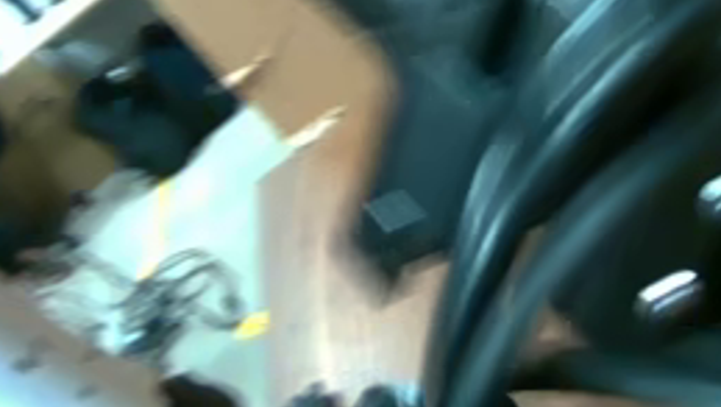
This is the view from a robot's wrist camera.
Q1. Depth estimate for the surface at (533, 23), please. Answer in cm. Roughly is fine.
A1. 11 cm

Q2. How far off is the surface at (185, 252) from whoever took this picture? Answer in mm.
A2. 3328 mm

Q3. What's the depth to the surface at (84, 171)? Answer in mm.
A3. 4020 mm

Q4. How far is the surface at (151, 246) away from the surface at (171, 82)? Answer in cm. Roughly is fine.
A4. 73 cm

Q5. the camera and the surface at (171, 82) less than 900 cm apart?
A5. yes

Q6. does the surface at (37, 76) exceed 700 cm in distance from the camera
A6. no

